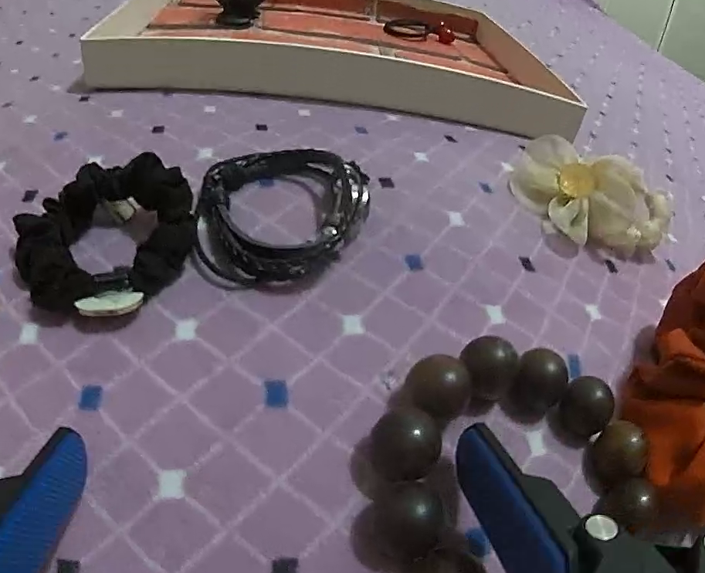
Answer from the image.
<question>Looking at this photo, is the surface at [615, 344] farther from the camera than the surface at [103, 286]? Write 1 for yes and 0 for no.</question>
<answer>1</answer>
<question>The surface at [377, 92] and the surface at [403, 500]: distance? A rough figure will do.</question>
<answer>around 0.24 metres</answer>
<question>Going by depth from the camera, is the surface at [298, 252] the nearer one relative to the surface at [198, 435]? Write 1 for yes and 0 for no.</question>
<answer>0</answer>
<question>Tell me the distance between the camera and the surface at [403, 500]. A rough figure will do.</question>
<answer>around 0.10 metres</answer>
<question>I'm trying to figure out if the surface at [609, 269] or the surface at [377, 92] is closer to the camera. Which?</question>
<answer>the surface at [609, 269]</answer>
